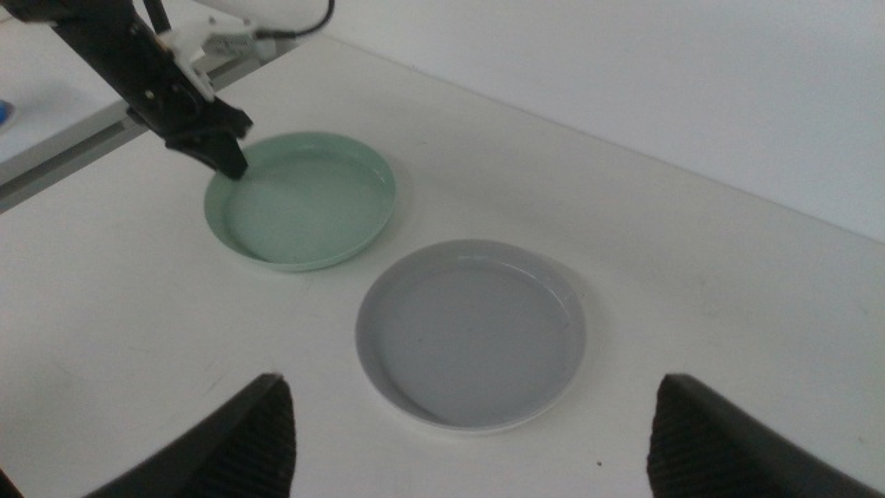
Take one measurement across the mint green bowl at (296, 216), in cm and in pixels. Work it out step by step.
Real size ~ 19.2 cm
Edge pixels: (205, 201), (394, 201)
Size in pixels = 394 - 205 = 189 px
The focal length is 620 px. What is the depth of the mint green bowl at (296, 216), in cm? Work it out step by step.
Distance from the camera = focal length * real size / size in pixels = 620 * 19.2 / 189 = 63.0 cm
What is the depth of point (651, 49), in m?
0.609
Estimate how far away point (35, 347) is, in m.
0.547
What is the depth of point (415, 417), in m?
0.463
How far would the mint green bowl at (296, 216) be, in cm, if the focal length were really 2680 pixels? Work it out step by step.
Distance from the camera = focal length * real size / size in pixels = 2680 * 19.2 / 189 = 272.3 cm
